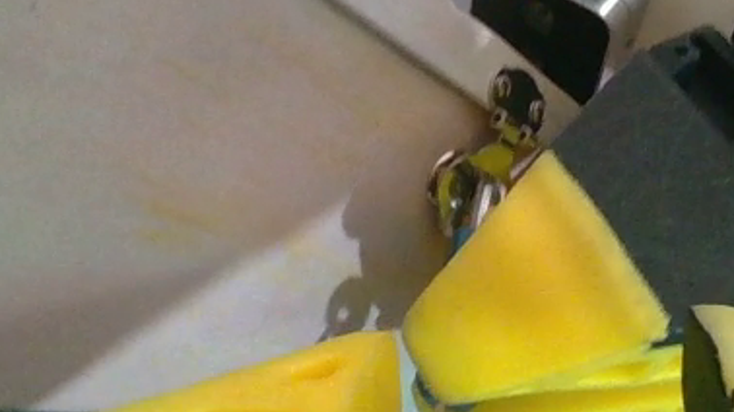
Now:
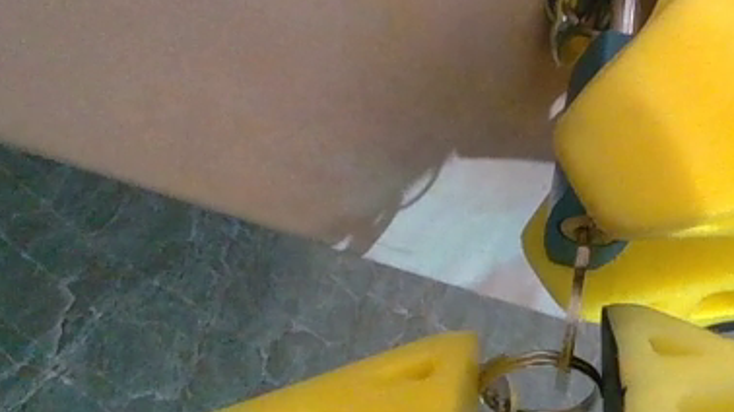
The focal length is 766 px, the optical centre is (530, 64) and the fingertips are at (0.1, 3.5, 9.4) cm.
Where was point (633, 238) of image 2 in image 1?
[464, 401]
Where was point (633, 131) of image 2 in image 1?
[456, 323]
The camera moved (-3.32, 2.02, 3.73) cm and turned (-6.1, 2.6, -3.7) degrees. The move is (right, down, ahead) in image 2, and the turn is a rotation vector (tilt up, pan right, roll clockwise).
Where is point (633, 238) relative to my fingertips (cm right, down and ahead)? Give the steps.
In image 1: (464, 401)
Lens distortion: small
With the camera's turn undone = (464, 401) rotated by (6.1, -2.6, 3.7) degrees = (414, 303)
Shift in x = 414 − 633 = -219 px
Pixels from centre = 414 − 530 = -116 px
Depth = (focal length × move right − pixels from centre × move ahead) ÷ shift = (766 × (-3.32) − (-116) × 3.73) ÷ (-219) = (-2543.12 − (-432.68)) ÷ (-219) = -2110.44 ÷ (-219) = 9.6 cm
Right of the camera = (x − centre x) × depth ÷ focal length = (633 − 530) × 9.6 ÷ 766 = 1.3 cm
Down from the camera = (y − centre y) × depth ÷ focal length = (238 − 64) × 9.6 ÷ 766 = 2.2 cm
Offset = (right, down, depth) − fingertips = (1.3, 2.2, 9.6) − (0.1, 3.5, 9.4) = (1.2, -1.3, 0.2) cm
If I closed now, would that point be between the fingertips? maybe
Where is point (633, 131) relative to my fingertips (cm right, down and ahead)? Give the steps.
In image 1: (456, 323)
Lens distortion: small
With the camera's turn undone = (456, 323) rotated by (6.1, -2.6, 3.7) degrees = (410, 230)
Shift in x = 410 − 633 = -223 px
Pixels from centre = 410 − 530 = -120 px
Depth = (focal length × move right − pixels from centre × move ahead) ÷ shift = (766 × (-3.32) − (-120) × 3.73) ÷ (-223) = (-2543.12 − (-447.6)) ÷ (-223) = -2095.52 ÷ (-223) = 9.4 cm
Right of the camera = (x − centre x) × depth ÷ focal length = (633 − 530) × 9.4 ÷ 766 = 1.3 cm
Down from the camera = (y − centre y) × depth ÷ focal length = (131 − 64) × 9.4 ÷ 766 = 0.8 cm
Offset = (right, down, depth) − fingertips = (1.3, 0.8, 9.4) − (0.1, 3.5, 9.4) = (1.2, -2.7, 0.0) cm
If I closed now, would that point be between the fingertips? no
